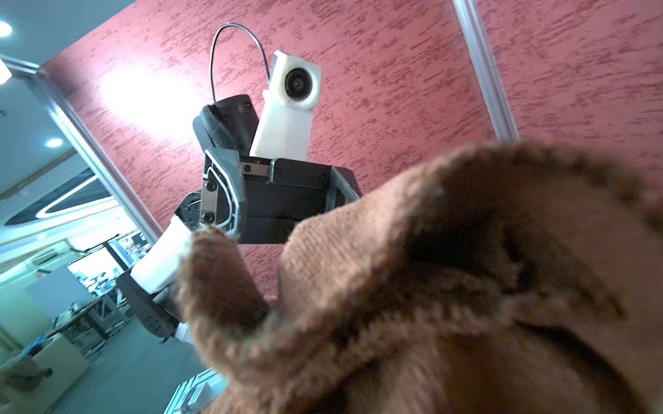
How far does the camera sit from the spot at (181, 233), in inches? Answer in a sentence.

Looking through the camera, the spot at (181, 233) is about 11.9 in away.

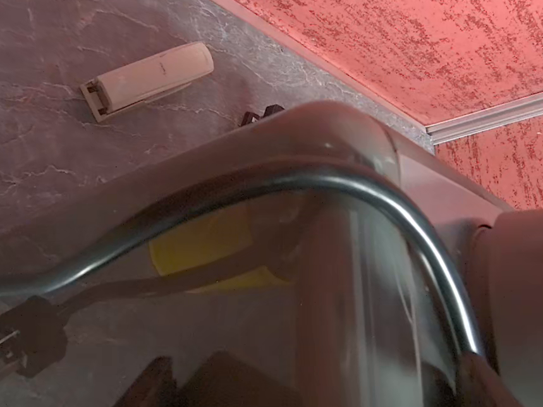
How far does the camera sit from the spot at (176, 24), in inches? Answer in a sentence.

Looking through the camera, the spot at (176, 24) is about 16.1 in away.

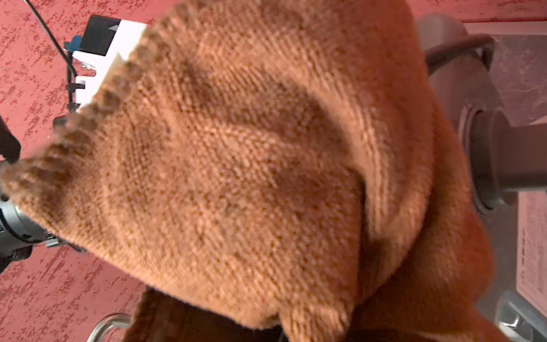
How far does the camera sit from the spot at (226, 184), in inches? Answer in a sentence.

Looking through the camera, the spot at (226, 184) is about 2.6 in away.

